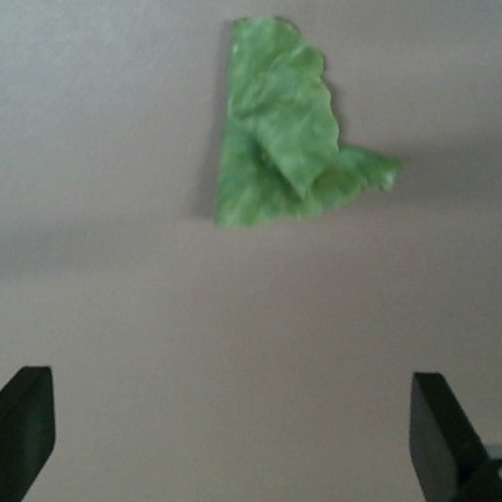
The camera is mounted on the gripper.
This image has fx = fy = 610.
Seen from the camera, the wrinkled green lettuce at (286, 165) lies at a depth of 32.4 cm.
The gripper is lined up with the wrinkled green lettuce once it moves 1.8 cm right and 5.1 cm up.
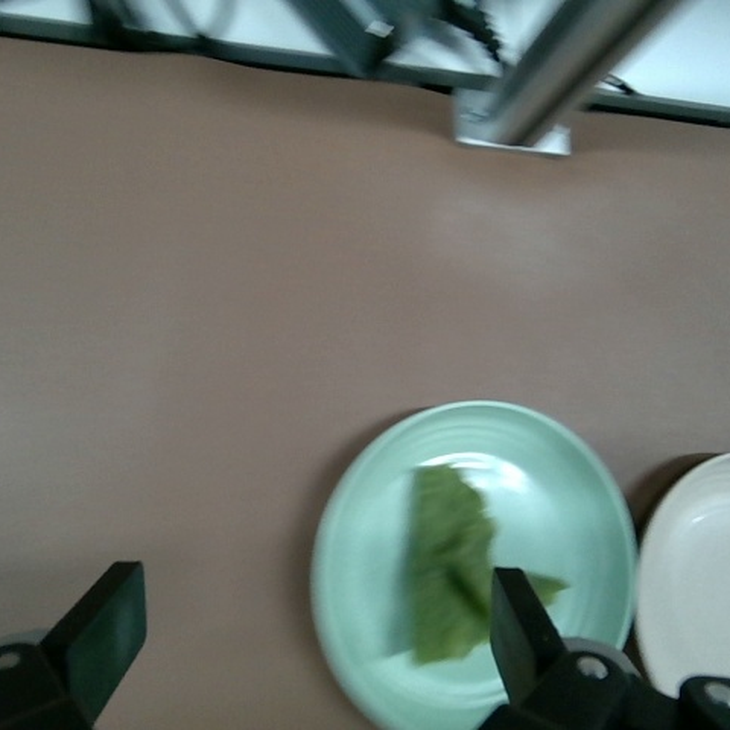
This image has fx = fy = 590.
Seen from the camera, the mint green plate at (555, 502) lies at a depth of 37.7 cm.
